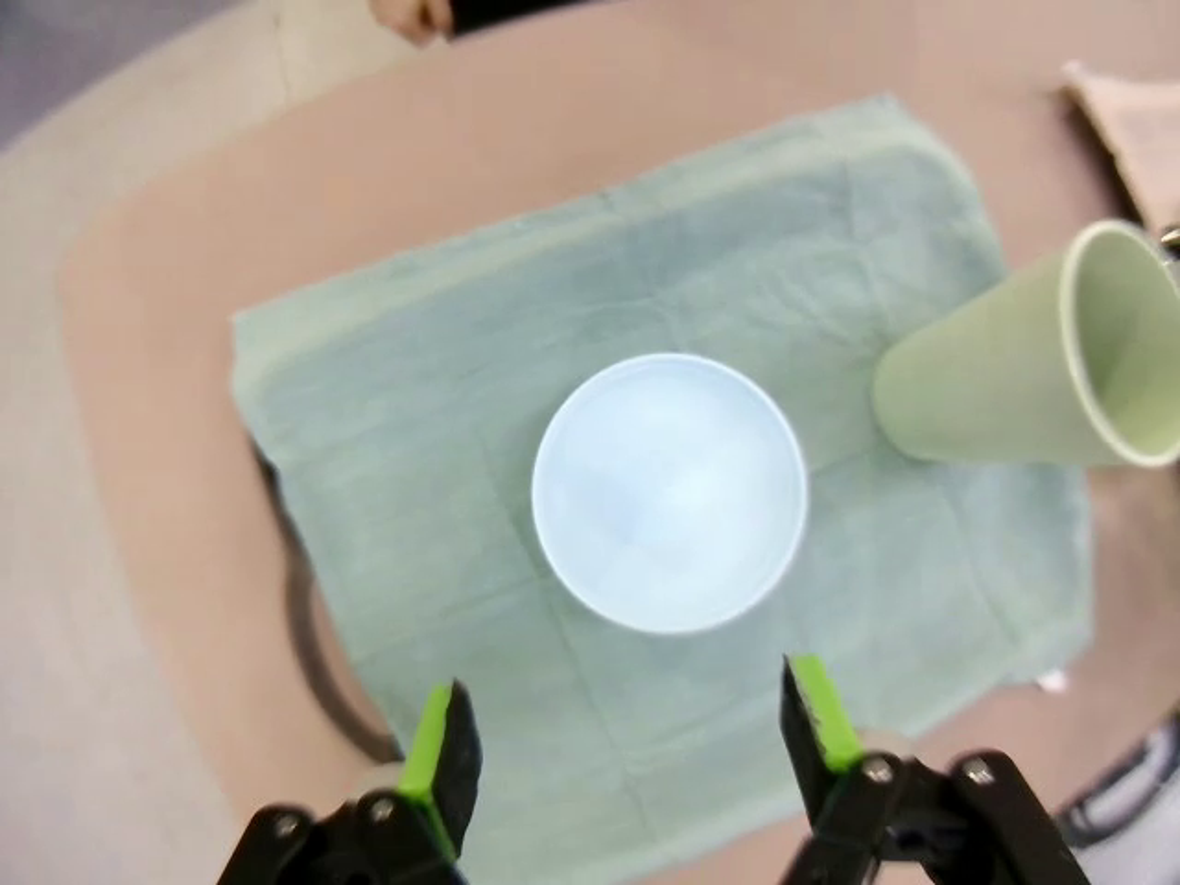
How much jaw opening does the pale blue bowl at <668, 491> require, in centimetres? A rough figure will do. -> 12 centimetres.
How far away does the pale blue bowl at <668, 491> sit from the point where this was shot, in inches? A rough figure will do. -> 12 inches.
